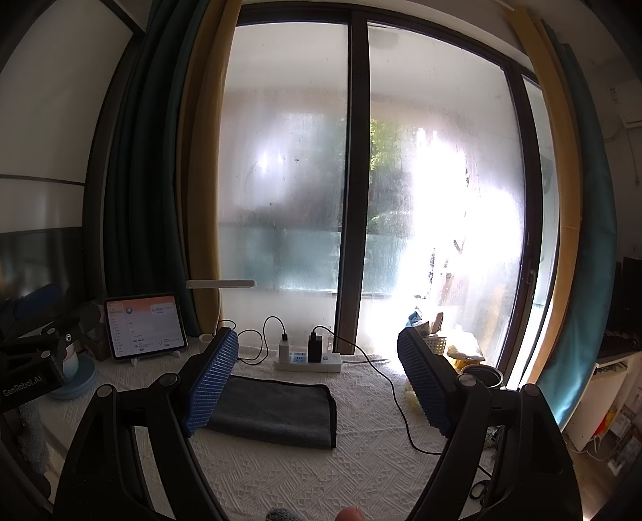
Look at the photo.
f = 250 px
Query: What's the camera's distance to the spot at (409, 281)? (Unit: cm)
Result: It's about 84.0 centimetres away.
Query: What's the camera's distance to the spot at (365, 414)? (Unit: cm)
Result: It's about 46.8 centimetres away.
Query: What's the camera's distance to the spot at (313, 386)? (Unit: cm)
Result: It's about 56.6 centimetres away.
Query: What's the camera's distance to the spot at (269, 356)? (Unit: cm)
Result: It's about 71.7 centimetres away.
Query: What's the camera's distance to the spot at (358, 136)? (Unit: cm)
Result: It's about 74.5 centimetres away.
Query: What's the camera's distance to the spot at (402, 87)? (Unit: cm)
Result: It's about 72.5 centimetres away.
